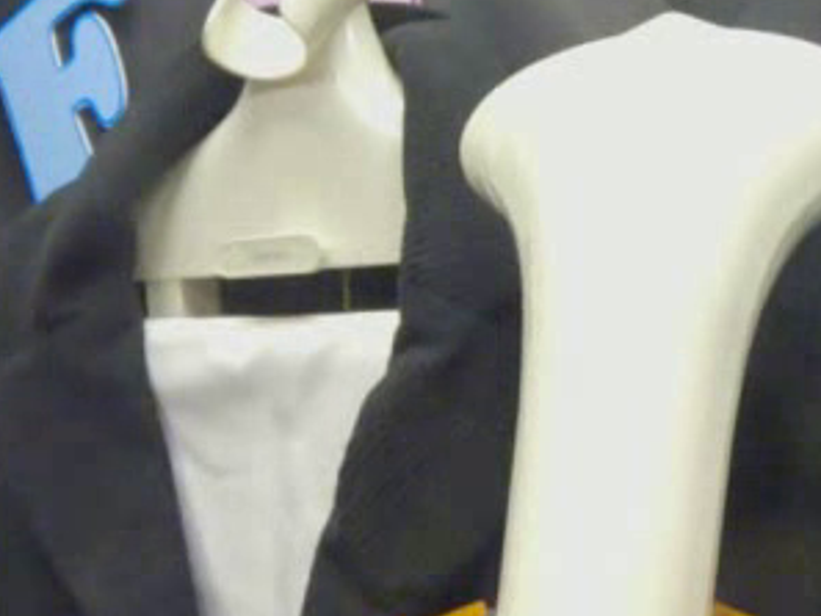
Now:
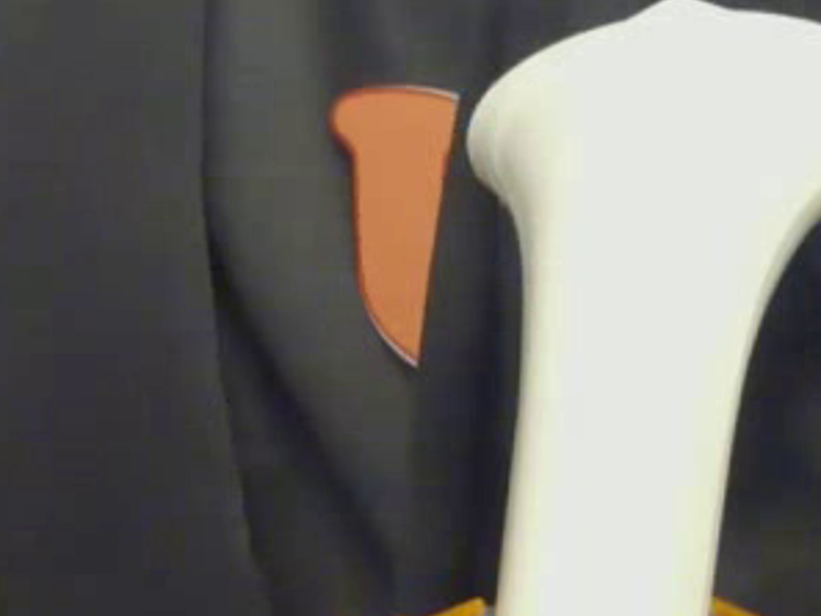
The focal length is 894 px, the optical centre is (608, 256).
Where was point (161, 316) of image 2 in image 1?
out of view
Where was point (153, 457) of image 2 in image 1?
out of view
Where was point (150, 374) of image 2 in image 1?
out of view
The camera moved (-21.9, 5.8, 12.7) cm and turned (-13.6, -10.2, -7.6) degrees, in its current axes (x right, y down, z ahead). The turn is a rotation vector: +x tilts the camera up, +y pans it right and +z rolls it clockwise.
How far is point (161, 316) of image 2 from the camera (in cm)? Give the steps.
Match in image 1: out of view, so can't triangulate
Estimated depth ≈ 76.3 cm
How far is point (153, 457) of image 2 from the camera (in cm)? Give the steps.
Match in image 1: out of view, so can't triangulate
Estimated depth ≈ 76.1 cm
